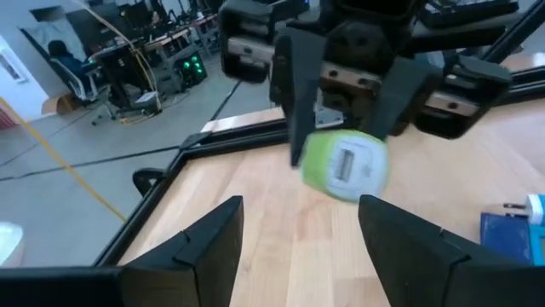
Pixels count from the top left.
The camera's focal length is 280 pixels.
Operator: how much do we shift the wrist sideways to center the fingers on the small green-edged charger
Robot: 1.9 cm to the right
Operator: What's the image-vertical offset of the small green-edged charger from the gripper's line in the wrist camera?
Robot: 1.7 cm up
